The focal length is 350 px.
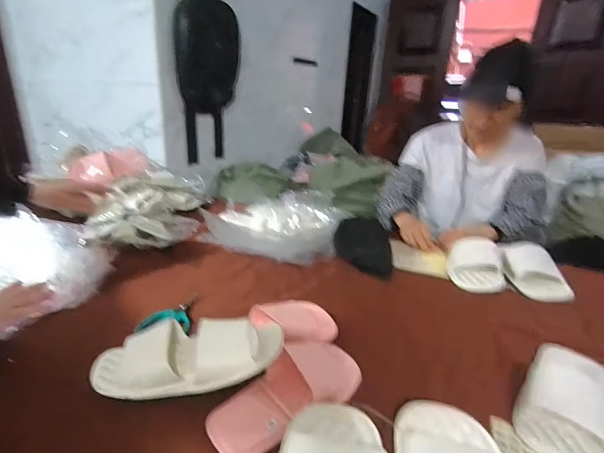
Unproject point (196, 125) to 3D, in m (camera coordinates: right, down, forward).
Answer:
(-0.637, -0.606, 2.060)

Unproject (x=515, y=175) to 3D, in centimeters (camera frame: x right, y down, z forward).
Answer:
(65.8, -15.9, 116.6)

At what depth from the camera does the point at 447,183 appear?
4.121ft

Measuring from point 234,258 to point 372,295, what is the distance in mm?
319

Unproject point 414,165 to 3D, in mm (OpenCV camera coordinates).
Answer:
(394, -218, 1296)

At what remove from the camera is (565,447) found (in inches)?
17.57

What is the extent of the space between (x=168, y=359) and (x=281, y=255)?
0.44 metres

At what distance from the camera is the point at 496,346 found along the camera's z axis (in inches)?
24.29

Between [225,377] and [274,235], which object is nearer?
[225,377]

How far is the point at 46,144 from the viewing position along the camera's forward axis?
2117 mm

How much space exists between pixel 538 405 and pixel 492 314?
237 millimetres

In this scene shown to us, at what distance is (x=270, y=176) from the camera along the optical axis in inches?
93.02

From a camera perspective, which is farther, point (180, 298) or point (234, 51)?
point (234, 51)

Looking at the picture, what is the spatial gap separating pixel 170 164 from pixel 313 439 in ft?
6.27

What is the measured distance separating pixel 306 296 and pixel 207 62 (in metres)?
1.70

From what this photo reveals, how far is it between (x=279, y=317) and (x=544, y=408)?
377mm

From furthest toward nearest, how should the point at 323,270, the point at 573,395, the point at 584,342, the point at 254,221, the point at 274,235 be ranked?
the point at 254,221, the point at 274,235, the point at 323,270, the point at 584,342, the point at 573,395

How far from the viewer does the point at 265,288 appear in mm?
734

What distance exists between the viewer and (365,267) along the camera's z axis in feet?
2.78

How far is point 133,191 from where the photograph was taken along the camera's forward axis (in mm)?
1017

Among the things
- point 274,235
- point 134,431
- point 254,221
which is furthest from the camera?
point 254,221

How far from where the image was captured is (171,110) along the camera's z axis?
190.8cm

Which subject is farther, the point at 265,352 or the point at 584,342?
the point at 584,342
